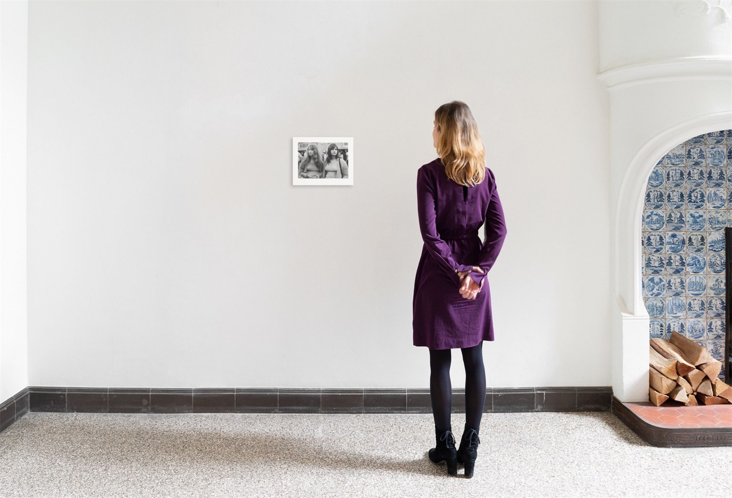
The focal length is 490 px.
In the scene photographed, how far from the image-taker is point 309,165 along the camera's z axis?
10.1 feet

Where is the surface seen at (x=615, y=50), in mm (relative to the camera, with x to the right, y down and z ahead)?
(1485, -1181, 2924)

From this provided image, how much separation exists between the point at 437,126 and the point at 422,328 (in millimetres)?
971

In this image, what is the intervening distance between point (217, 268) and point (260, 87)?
1.17 metres

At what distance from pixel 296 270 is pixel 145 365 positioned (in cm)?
115

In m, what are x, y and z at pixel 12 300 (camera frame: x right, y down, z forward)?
(-2.17, 0.32, 3.03)

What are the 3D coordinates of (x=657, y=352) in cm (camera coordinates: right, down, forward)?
(195, 69, 329)

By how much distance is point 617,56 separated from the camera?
291 centimetres

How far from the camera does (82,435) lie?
281cm

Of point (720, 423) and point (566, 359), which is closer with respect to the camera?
point (720, 423)

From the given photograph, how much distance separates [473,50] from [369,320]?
1.82 metres

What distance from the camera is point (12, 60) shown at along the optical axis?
9.73ft

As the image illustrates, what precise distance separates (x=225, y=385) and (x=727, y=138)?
389 centimetres

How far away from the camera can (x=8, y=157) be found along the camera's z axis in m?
2.96

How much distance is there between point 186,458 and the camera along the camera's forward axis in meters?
2.53

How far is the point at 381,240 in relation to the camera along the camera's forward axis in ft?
10.2

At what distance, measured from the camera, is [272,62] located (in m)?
3.09

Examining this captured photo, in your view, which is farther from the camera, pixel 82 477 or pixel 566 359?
pixel 566 359

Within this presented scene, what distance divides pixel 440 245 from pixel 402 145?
103cm

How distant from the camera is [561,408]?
123 inches

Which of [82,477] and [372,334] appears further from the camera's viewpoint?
[372,334]
